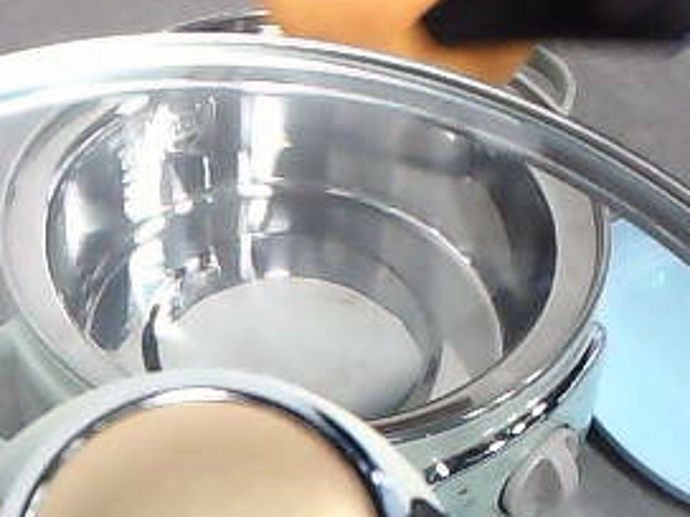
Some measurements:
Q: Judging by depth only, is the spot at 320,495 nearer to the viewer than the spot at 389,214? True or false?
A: True
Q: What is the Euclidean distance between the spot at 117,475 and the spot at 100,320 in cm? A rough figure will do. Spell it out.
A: Thirty-seven centimetres
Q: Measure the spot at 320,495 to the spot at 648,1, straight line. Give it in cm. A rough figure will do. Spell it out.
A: Twenty-nine centimetres
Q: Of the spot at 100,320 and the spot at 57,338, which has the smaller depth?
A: The spot at 57,338
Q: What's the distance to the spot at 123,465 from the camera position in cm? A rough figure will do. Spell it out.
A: Eleven centimetres
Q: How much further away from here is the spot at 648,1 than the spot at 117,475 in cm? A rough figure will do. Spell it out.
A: Twenty-six centimetres
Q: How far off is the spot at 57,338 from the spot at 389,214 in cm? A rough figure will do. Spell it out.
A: Eighteen centimetres
